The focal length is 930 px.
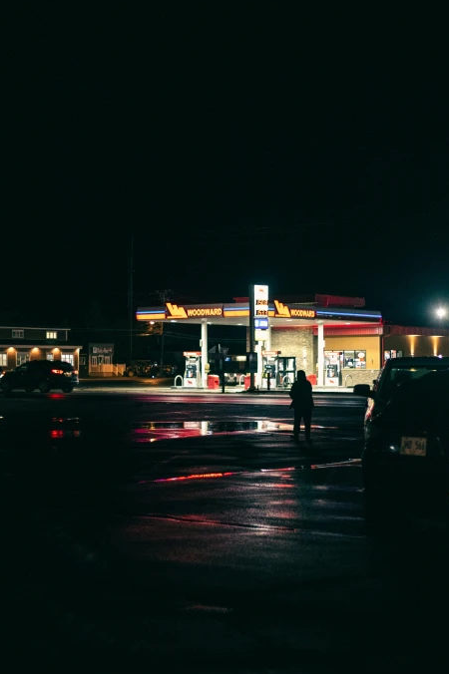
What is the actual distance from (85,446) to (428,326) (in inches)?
2153

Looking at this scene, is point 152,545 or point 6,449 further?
point 6,449

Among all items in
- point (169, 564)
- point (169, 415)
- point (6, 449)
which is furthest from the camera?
point (169, 415)

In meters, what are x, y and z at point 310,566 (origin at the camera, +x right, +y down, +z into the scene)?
(0.75, 2.00, 8.04)

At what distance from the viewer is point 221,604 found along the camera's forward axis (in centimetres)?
670

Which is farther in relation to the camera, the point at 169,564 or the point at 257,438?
the point at 257,438

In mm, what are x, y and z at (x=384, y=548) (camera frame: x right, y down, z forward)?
(1557, 2062, 8970)

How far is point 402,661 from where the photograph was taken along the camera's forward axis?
535 centimetres

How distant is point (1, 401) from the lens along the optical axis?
141 feet

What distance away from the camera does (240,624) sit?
20.2ft

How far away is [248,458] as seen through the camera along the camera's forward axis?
1771 centimetres

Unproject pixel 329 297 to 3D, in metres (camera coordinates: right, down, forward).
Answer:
(6.70, -2.50, 58.97)

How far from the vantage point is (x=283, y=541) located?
9285 millimetres

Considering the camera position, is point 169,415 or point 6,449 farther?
point 169,415

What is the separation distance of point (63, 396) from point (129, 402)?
849 cm

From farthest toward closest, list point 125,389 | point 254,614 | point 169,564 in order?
point 125,389 > point 169,564 > point 254,614

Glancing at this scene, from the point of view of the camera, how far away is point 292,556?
8496 millimetres

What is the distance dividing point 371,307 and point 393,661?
7337cm

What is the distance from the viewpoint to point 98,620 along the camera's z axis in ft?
20.5

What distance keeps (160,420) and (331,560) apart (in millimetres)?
20764

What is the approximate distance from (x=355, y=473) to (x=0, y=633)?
1014 cm

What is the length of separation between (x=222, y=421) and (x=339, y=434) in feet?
18.3

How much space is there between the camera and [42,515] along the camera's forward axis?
10817 mm
